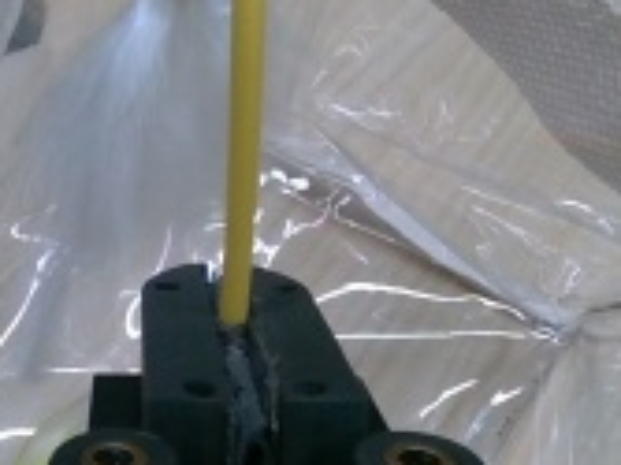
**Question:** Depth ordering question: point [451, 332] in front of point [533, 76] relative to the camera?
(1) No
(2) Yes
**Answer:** 1

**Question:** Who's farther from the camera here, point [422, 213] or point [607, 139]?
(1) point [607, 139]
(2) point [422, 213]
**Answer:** 2

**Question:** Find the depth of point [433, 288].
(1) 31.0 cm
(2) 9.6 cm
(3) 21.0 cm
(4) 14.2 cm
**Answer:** 1

